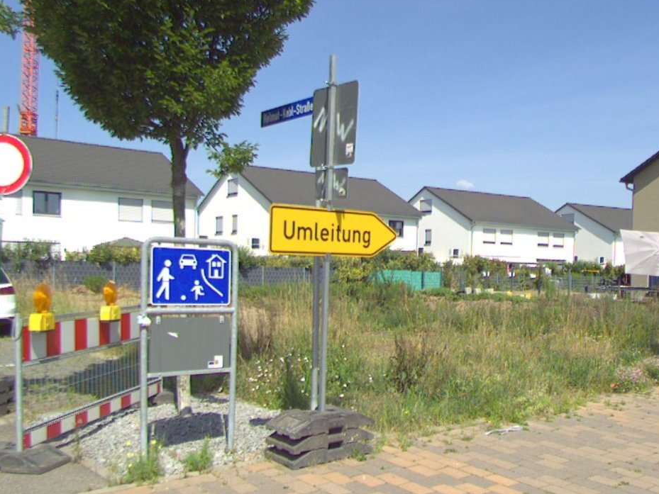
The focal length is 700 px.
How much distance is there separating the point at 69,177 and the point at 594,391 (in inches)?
1552

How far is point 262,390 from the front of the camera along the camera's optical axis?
774 cm

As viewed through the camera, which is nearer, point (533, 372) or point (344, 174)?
point (533, 372)

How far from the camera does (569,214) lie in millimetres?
76515

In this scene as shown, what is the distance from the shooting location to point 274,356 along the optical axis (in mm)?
8213

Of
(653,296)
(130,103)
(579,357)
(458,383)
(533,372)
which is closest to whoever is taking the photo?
(130,103)

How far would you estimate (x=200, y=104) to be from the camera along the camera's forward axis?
5.87m

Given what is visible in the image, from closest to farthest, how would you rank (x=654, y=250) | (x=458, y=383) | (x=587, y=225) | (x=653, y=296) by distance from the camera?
(x=458, y=383) < (x=653, y=296) < (x=654, y=250) < (x=587, y=225)

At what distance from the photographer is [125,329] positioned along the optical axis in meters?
5.85

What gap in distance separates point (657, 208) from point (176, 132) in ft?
105

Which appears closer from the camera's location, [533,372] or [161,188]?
[533,372]

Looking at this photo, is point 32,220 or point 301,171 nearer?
point 32,220

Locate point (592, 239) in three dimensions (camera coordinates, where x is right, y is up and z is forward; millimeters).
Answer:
(28075, 791, 73344)

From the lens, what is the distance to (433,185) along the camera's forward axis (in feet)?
219

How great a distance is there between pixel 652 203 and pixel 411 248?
1784 centimetres

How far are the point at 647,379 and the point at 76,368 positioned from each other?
7.68m

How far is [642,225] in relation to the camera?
3373cm

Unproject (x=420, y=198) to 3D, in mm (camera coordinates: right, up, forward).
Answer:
(8847, 4499, 67634)

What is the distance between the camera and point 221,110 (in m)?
6.35

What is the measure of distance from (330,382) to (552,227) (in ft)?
206

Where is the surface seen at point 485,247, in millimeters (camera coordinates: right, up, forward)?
(14010, -67, 62078)

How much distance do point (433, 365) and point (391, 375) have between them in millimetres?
805

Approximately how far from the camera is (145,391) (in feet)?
23.1
